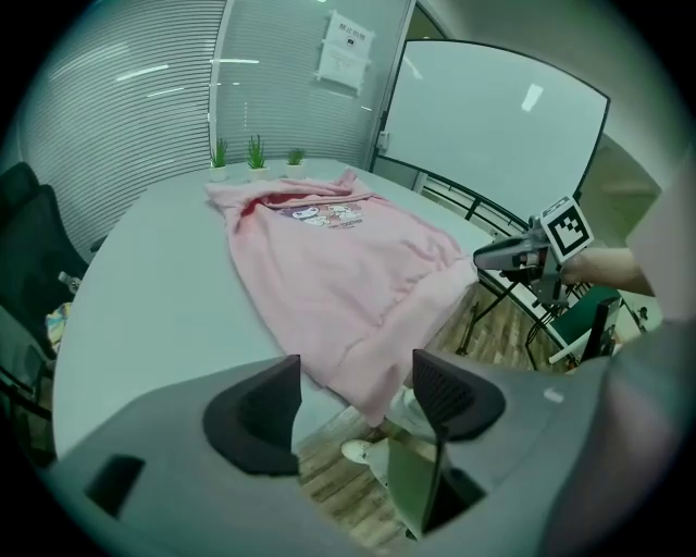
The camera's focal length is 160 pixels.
farther from viewpoint the point at <344, 423> vs the point at <382, 184>: the point at <382, 184>
farther from viewpoint the point at <346, 123> vs the point at <448, 230>: the point at <346, 123>
farther from viewpoint the point at <306, 133> vs the point at <319, 425>: the point at <306, 133>
spatial distance the point at <319, 425> to the point at <448, 230>: 467 millimeters
the point at <311, 222> range from camera: 273 millimeters
measured distance the point at <311, 222> to the point at <346, 123>: 1118 millimeters
Euclidean the point at <306, 133>–the point at <382, 184>: 652 millimeters
